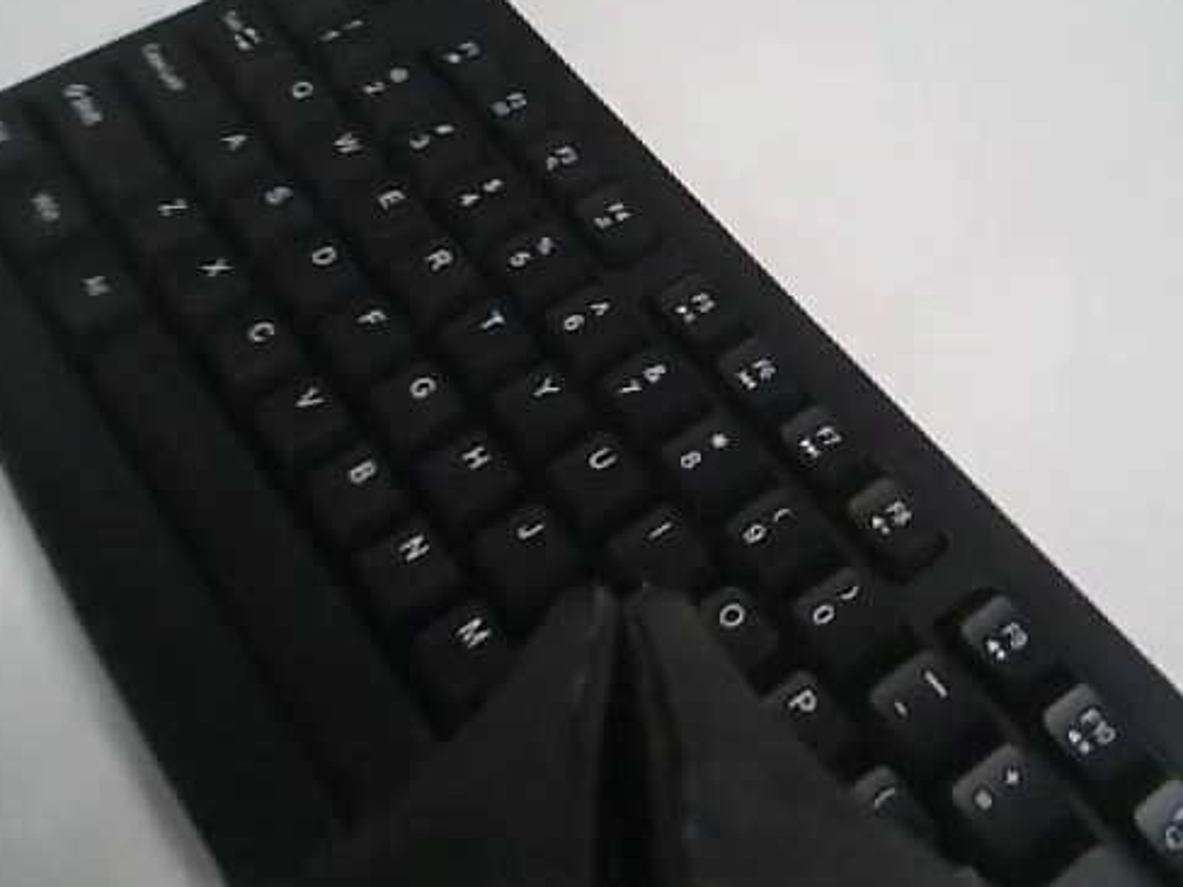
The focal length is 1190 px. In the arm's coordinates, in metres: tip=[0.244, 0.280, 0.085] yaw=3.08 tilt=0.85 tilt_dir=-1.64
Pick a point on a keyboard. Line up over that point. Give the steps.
Keyboard: pixel (352, 347)
Where the gripper would land: (591, 869)
Gap right in the picture: about -0.048 m
Gap up in the picture: about 0.091 m
Picture right, in the arm's axes = (cos(yaw), sin(yaw)) = (cos(3.08), sin(3.08)) = (-0.998, 0.062)
Picture up, in the arm's axes = (-sin(yaw), cos(yaw)) = (-0.062, -0.998)
Move = gap right * picture right + gap up * picture up = -0.048 * (-0.998, 0.062) + 0.091 * (-0.062, -0.998) = (0.042, -0.094) m
New position = tip + move = (0.244, 0.280) + (0.042, -0.094) = (0.286, 0.186) m
Distance to move = sqrt(0.042^2 + (-0.094)^2) = 0.103 m
Lined up to begin with (within 0.02 m)? 0.103 >= 0.02, so no
